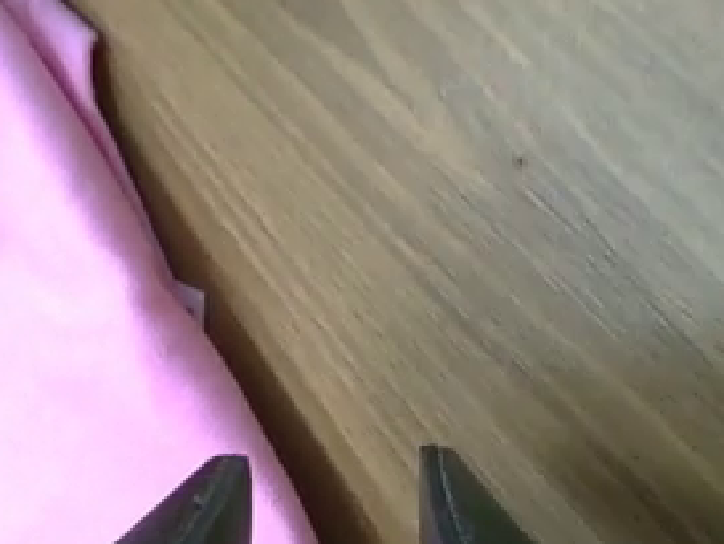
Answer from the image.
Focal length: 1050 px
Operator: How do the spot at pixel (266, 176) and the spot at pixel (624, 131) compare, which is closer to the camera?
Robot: The spot at pixel (624, 131).
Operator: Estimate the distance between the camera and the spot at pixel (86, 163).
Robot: 21.4 cm.
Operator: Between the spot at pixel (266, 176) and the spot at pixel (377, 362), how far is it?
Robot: 4.2 cm.
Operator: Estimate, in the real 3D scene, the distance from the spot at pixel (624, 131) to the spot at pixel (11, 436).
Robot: 16.2 cm.
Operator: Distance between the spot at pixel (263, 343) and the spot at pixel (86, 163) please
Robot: 5.2 cm.
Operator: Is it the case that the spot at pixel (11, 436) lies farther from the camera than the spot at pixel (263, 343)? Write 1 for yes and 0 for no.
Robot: 1
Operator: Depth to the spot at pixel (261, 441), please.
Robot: 19.5 cm.
